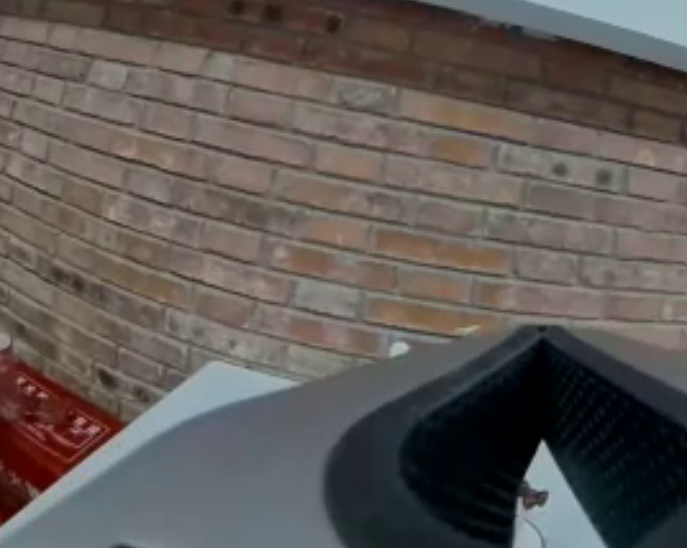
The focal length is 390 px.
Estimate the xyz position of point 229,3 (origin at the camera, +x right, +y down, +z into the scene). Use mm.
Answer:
(-254, -467, 653)

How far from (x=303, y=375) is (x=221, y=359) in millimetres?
157

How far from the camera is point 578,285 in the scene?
602 mm

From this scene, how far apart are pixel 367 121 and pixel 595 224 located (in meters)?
0.438

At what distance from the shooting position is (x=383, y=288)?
2.246 feet

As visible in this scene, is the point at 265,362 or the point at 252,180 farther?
the point at 265,362

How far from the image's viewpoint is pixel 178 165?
0.737 metres

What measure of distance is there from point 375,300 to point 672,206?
1.863 ft

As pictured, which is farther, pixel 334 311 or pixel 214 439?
pixel 334 311

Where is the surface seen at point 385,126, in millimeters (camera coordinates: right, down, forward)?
(59, -240, 625)

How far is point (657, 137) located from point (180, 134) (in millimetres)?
883

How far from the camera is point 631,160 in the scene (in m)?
0.525

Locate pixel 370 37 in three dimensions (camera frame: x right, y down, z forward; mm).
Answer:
(18, -395, 598)

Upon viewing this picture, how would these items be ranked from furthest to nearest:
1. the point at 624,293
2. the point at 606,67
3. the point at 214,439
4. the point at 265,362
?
the point at 265,362 > the point at 624,293 > the point at 606,67 > the point at 214,439

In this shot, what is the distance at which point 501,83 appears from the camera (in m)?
0.557

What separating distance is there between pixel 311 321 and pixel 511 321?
13.44 inches

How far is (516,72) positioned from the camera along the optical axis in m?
0.545

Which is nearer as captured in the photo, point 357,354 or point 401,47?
point 401,47

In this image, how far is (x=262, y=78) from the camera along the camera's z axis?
663 mm

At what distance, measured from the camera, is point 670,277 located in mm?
555

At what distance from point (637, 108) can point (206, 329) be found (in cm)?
88.8

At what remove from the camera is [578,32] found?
1.421 feet

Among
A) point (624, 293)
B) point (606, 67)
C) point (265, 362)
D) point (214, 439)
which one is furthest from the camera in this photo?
point (265, 362)
